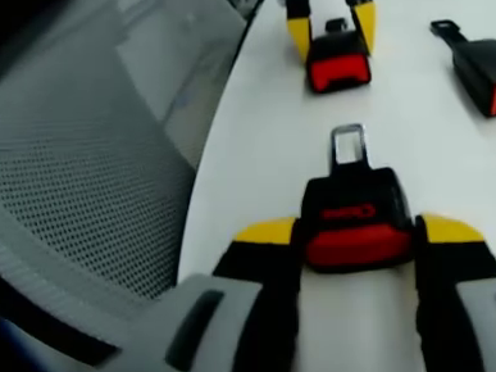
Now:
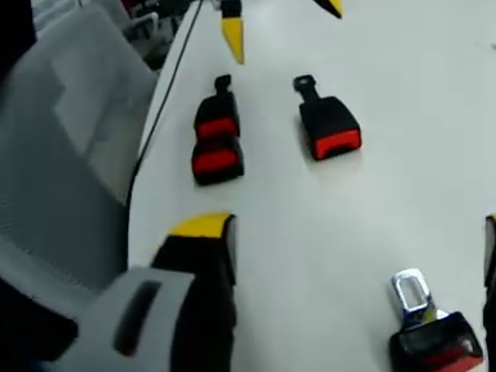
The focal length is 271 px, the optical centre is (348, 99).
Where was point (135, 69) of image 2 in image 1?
[222, 14]
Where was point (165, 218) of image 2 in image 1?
[252, 193]
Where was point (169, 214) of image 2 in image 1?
[259, 187]
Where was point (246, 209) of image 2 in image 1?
hidden
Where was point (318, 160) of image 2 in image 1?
[490, 117]
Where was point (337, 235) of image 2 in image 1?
out of view
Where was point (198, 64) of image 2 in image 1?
hidden
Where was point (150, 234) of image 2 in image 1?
[223, 214]
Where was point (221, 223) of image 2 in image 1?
on the gripper
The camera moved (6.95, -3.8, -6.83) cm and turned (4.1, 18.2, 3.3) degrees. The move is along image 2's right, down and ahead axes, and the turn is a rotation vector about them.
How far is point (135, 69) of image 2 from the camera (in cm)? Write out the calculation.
Same point in image 1: (222, 14)
Lens distortion: too large to triangulate
Depth by eye: about 35.6 cm
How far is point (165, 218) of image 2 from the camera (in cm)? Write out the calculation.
Same point in image 1: (252, 193)
Lens distortion: too large to triangulate
Depth by eye: about 19.4 cm
